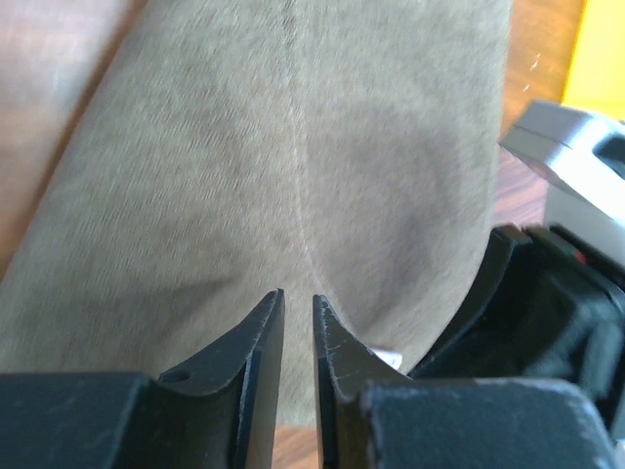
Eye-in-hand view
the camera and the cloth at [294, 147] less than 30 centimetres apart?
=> Yes
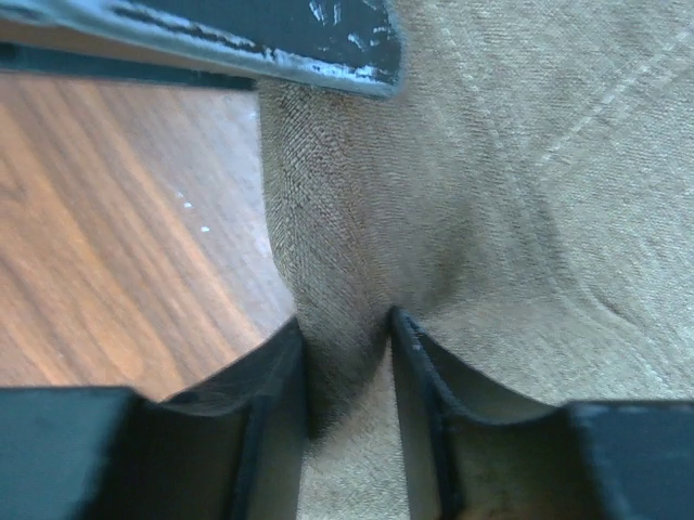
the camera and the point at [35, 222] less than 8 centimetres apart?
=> No
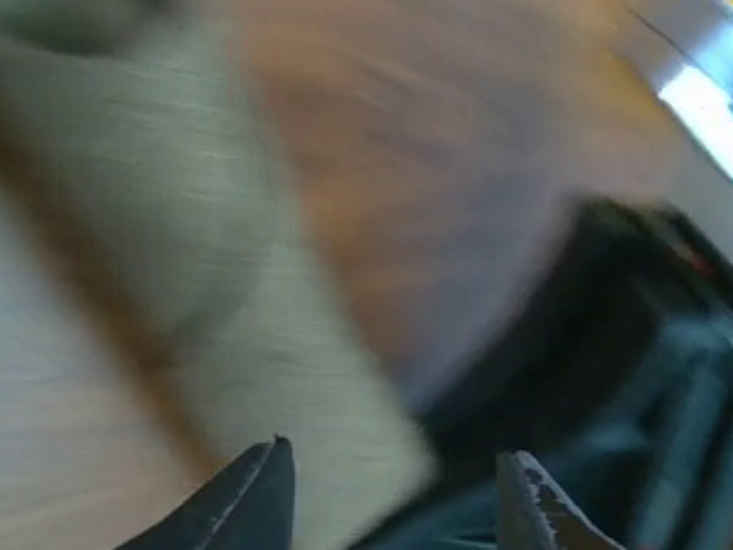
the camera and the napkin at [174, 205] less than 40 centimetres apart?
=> Yes
